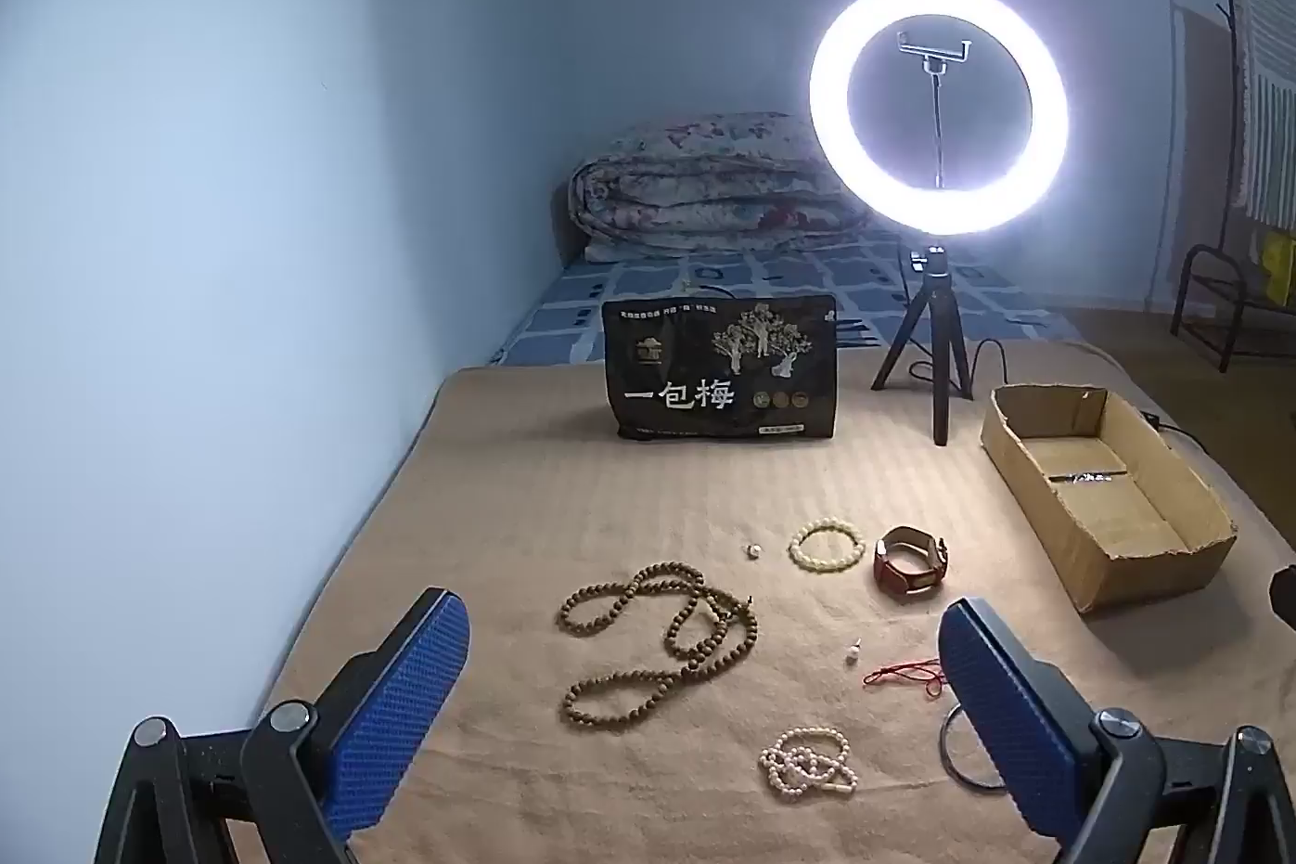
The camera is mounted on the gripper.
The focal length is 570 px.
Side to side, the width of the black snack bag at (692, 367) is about 14.4 cm.
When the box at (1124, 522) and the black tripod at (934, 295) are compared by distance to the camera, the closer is the box.
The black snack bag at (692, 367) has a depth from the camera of 58.2 cm.
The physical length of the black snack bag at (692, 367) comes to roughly 23.6 cm.
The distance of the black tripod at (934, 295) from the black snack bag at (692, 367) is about 26.9 cm.
